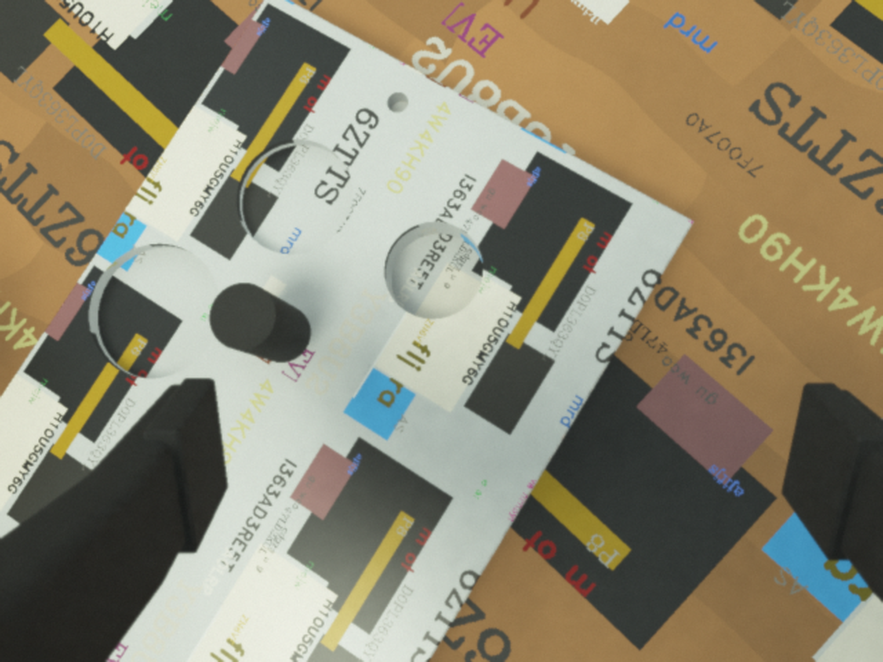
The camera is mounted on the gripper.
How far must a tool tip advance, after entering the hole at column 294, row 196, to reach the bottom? 4 mm
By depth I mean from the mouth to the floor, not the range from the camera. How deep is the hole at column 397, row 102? 6 mm
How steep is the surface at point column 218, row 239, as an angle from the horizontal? 0 degrees
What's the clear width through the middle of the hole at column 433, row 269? 26 mm
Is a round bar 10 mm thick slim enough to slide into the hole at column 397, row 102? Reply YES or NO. NO
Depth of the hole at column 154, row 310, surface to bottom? 4 mm
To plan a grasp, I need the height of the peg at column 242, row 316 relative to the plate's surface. 30 mm
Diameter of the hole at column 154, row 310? 37 mm
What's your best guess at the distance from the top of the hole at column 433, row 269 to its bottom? 12 mm
